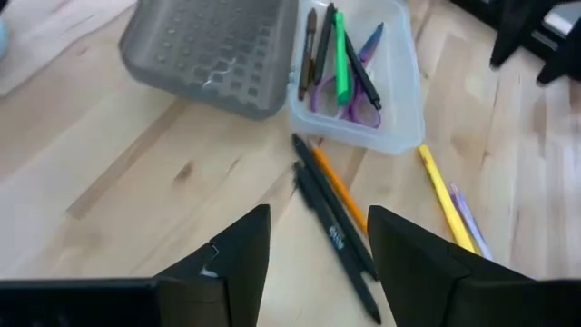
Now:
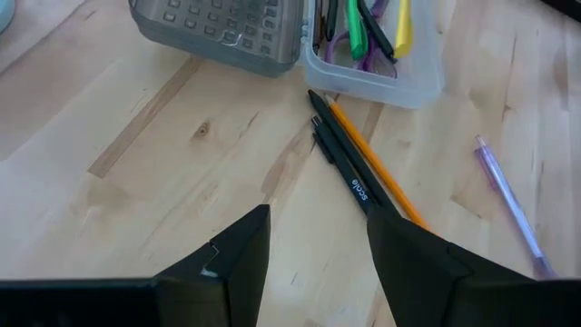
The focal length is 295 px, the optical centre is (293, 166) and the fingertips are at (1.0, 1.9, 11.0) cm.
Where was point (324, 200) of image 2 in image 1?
[301, 247]
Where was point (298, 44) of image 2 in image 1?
[284, 89]
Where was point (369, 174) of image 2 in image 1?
[347, 221]
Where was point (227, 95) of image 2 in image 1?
[211, 137]
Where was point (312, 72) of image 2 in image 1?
[296, 119]
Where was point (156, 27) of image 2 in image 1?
[145, 69]
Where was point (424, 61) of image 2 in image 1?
[407, 108]
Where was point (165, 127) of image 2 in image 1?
[148, 168]
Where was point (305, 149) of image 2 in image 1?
[286, 193]
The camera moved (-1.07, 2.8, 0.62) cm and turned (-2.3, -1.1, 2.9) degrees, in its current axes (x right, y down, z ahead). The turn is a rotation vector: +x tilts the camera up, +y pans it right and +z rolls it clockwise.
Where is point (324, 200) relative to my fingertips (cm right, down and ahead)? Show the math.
Match in image 1: (301, 247)
Lens distortion: small
Corrected for the turn = (301, 247) rotated by (2.3, 1.1, -2.9) degrees = (310, 234)
Disparity in y = 234 - 200 = 34 px
Pixels from centre = 234 - 166 = 68 px
Depth = (focal length * move down - pixels from centre * move ahead) / disparity = (295 * 2.8 - 68 * 0.62) / 34 = (826 - 42.16) / 34 = 783.84 / 34 = 23.1 cm
Right of the camera = (x - centre x) * depth / focal length = (324 - 293) * 23.1 / 295 = 2.4 cm
Down from the camera = (y - centre y) * depth / focal length = (200 - 166) * 23.1 / 295 = 2.7 cm
From the fingertips = (right, down, depth) - fingertips = (2.4, 2.7, 23.1) - (1.0, 1.9, 11.0) = (1.4, 0.8, 12.1) cm
If I closed now, would that point be between the fingertips? no
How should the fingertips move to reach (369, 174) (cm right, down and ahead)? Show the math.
Match in image 1: (347, 221)
Lens distortion: small
Corrected for the turn = (347, 221) rotated by (2.3, 1.1, -2.9) degrees = (355, 206)
Disparity in y = 206 - 174 = 32 px
Pixels from centre = 206 - 166 = 40 px
Depth = (focal length * move down - pixels from centre * move ahead) / disparity = (295 * 2.8 - 40 * 0.62) / 32 = (826 - 24.8) / 32 = 801.2 / 32 = 25.0 cm
Right of the camera = (x - centre x) * depth / focal length = (369 - 293) * 25.0 / 295 = 6.4 cm
Down from the camera = (y - centre y) * depth / focal length = (174 - 166) * 25.0 / 295 = 0.7 cm
From the fingertips = (right, down, depth) - fingertips = (6.4, 0.7, 25.0) - (1.0, 1.9, 11.0) = (5.4, -1.2, 14.0) cm
If I closed now, would that point be between the fingertips? no
